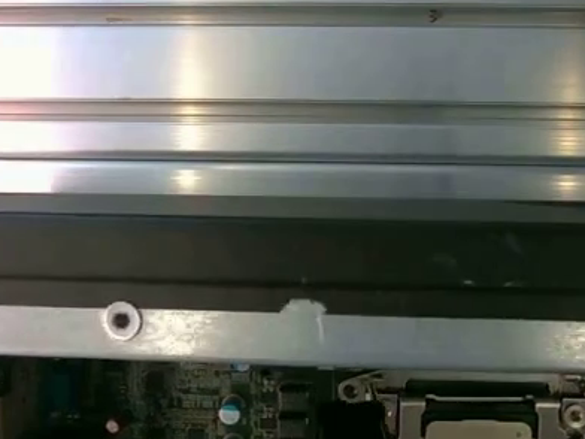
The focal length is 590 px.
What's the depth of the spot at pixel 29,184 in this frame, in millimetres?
Approximately 262 millimetres.
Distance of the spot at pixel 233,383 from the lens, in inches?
Approximately 9.0 inches.
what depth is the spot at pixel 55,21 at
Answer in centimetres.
Approximately 25.2 centimetres.
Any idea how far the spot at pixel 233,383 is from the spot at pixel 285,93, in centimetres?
Approximately 12.0 centimetres.
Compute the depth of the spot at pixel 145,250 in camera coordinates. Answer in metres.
Approximately 0.074 metres.
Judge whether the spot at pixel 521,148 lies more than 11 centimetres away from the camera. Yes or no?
Yes.
